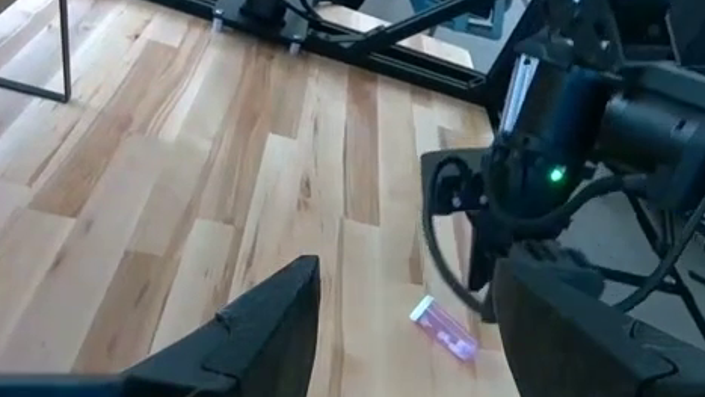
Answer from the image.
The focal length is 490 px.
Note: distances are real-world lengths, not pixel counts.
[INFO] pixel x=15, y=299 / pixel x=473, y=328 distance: 36.5 cm.
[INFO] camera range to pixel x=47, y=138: 45.0 cm.
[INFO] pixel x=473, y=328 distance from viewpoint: 45.2 cm.
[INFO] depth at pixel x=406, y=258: 48.8 cm.
